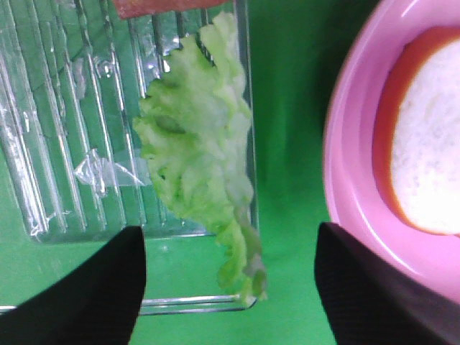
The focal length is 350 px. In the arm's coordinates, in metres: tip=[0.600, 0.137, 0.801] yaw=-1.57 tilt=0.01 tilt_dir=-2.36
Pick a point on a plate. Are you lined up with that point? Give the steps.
Plate: pixel (427, 258)
Going straight down, the gripper lands at: (225, 175)
Gap right in the picture ≈ 0.107 m
Gap up in the picture ≈ -0.042 m
Picture right, in the arm's axes = (cos(yaw), sin(yaw)) = (cos(-1.57), sin(-1.57)) = (0.001, -1.000)
Picture up, in the arm's axes = (-sin(yaw), cos(yaw)) = (1.000, 0.001)
Move = gap right * picture right + gap up * picture up = 0.107 * (0.001, -1.000) + (-0.042) * (1.000, 0.001) = (-0.042, -0.107) m
Goal = tip + move = (0.600, 0.137) + (-0.042, -0.107) = (0.558, 0.030) m
Length of the move = sqrt((-0.042)^2 + (-0.107)^2) = 0.115 m
Lined up (within 0.02 m)? 0.115 >= 0.02, so no
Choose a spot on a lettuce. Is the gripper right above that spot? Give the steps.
Lettuce: pixel (192, 126)
Going straight down, the gripper lands at: (225, 175)
Gap right in the picture ≈ -0.017 m
Gap up in the picture ≈ 0.024 m
Picture right, in the arm's axes = (cos(yaw), sin(yaw)) = (cos(-1.57), sin(-1.57)) = (0.001, -1.000)
Picture up, in the arm's axes = (-sin(yaw), cos(yaw)) = (1.000, 0.001)
Move = gap right * picture right + gap up * picture up = -0.017 * (0.001, -1.000) + 0.024 * (1.000, 0.001) = (0.024, 0.017) m
Goal = tip + move = (0.600, 0.137) + (0.024, 0.017) = (0.624, 0.154) m
Length of the move = sqrt(0.024^2 + 0.017^2) = 0.029 m
Lined up (within 0.02 m)? 0.029 >= 0.02, so no
